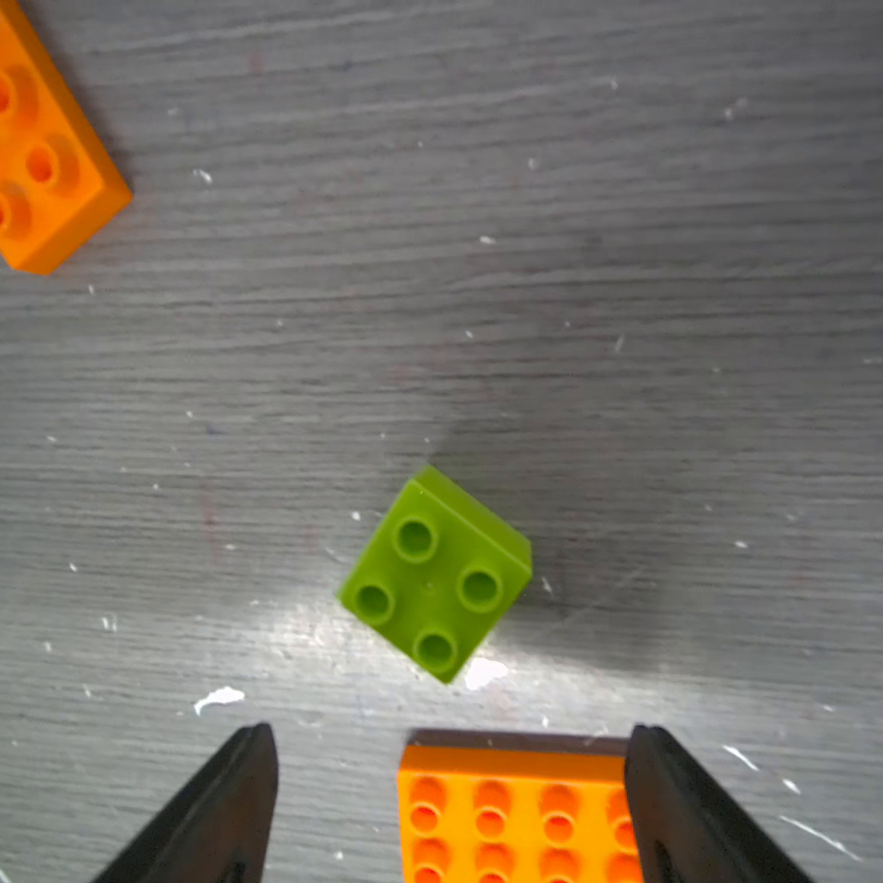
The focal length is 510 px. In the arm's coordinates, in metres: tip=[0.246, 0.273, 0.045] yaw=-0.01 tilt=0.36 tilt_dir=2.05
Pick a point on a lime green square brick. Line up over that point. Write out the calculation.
Lime green square brick: at (444, 568)
Where the gripper would land: (493, 654)
Error right in the picture ~ -0.007 m
Error up in the picture ~ 0.028 m
Picture right, in the arm's axes = (cos(yaw), sin(yaw)) = (cos(-0.01), sin(-0.01)) = (1.000, -0.010)
Picture up, in the arm's axes = (-sin(yaw), cos(yaw)) = (0.010, 1.000)
Move = error right * picture right + error up * picture up = -0.007 * (1.000, -0.010) + 0.028 * (0.010, 1.000) = (-0.007, 0.028) m
New position = tip + move = (0.246, 0.273) + (-0.007, 0.028) = (0.239, 0.301) m
Length of the move = sqrt((-0.007)**2 + 0.028**2) = 0.029 m
Lined up before moving (within 0.02 m)? 0.029 >= 0.02, so no
